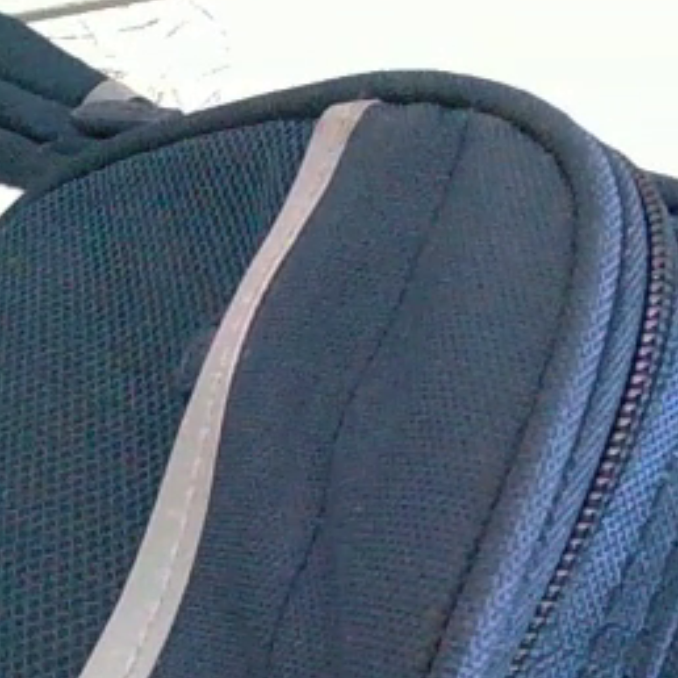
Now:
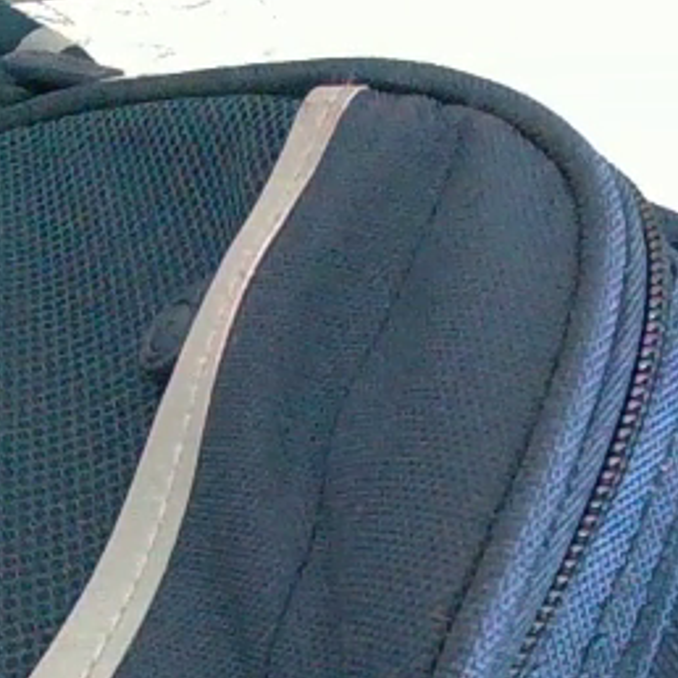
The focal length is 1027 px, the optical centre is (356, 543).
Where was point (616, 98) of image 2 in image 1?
[581, 93]
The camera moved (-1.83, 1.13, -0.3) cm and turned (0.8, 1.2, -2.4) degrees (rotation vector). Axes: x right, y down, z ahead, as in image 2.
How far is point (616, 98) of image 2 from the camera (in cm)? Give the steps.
In image 1: (581, 93)
Lens distortion: small
With the camera's turn undone = (581, 93) rotated by (-0.8, -1.2, 2.4) degrees = (575, 121)
Shift in x = 575 - 616 = -41 px
Pixels from centre = 575 - 356 = 219 px
Depth = (focal length * move right - pixels from centre * move ahead) / shift = (1027 * (-1.83) - 219 * (-0.3)) / (-41) = (-1879.41 - (-65.7)) / (-41) = -1813.71 / (-41) = 44.2 cm
